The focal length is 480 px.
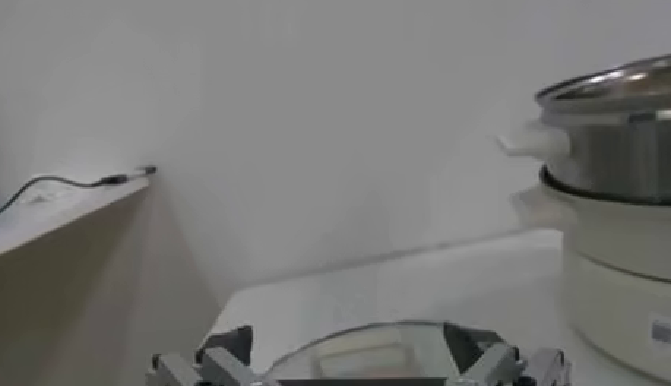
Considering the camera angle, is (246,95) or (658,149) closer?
(658,149)

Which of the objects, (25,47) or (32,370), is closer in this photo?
(25,47)

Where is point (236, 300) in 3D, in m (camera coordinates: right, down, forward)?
(-0.150, 0.162, 0.714)

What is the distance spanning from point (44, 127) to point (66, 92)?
0.066 meters

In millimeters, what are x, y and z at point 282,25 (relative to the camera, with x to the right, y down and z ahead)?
(-73, -228, 674)

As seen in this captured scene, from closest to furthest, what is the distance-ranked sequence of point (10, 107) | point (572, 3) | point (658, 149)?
point (658, 149), point (572, 3), point (10, 107)

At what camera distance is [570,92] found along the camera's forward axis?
480 millimetres

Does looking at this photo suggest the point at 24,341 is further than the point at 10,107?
Yes

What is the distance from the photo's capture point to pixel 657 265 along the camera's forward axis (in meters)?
0.325

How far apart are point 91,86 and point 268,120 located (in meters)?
0.264

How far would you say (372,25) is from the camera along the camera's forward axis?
0.670 m

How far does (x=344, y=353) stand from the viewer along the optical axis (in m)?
0.392

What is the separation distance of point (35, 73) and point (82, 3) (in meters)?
0.126

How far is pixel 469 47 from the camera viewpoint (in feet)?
2.202

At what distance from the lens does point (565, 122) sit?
363 mm

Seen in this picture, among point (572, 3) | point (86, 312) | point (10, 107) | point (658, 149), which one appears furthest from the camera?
point (86, 312)

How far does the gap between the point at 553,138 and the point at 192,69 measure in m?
0.506

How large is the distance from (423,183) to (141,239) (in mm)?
445

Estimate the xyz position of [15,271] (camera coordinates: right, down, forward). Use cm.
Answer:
(-52.7, 12.8, 76.4)

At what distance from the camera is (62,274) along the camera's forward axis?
0.764m

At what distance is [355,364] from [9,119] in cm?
65.6

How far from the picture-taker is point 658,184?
30.8 centimetres

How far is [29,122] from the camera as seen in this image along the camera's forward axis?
2.347 feet
